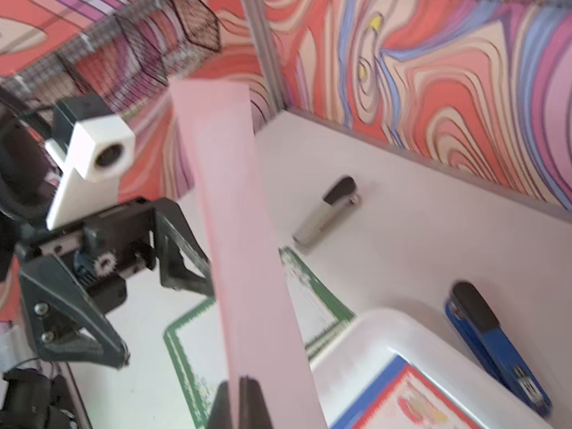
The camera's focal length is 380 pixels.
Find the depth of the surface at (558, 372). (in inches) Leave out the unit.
19.8
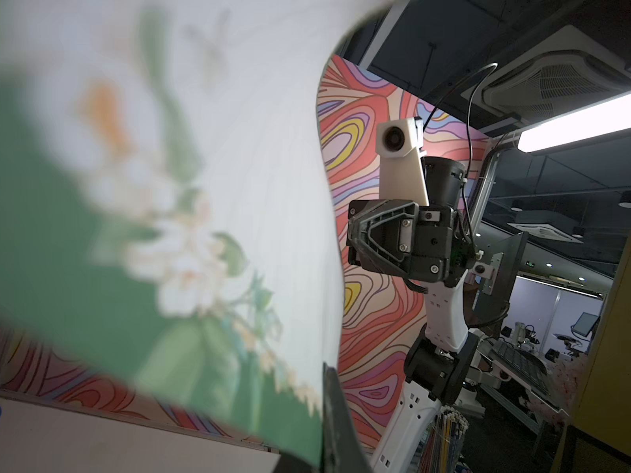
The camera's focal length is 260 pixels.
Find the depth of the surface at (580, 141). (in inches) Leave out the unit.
20.8
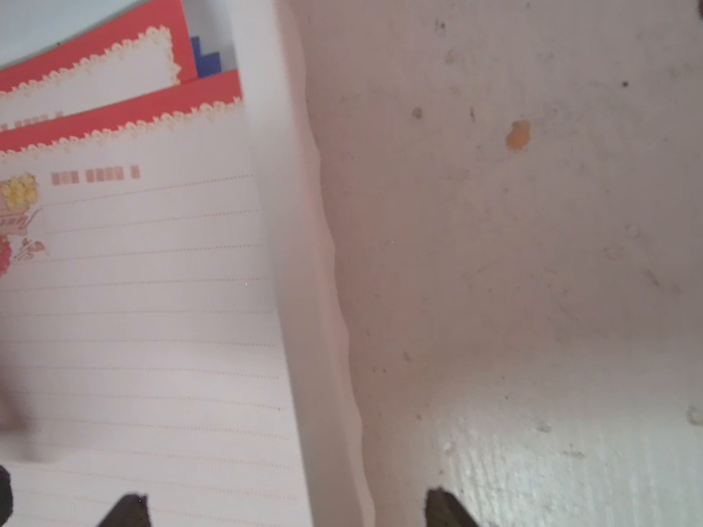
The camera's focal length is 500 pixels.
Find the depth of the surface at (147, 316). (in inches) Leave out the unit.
6.4
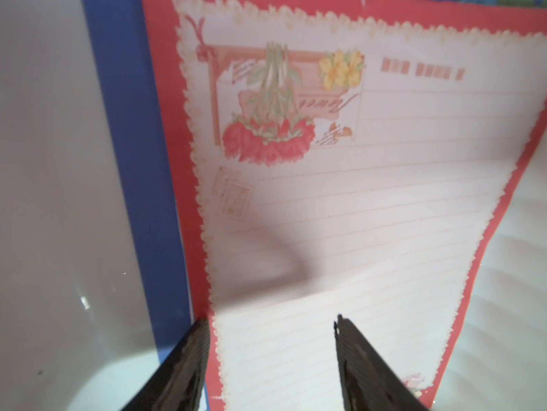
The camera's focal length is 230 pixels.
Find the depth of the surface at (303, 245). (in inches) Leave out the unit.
3.9
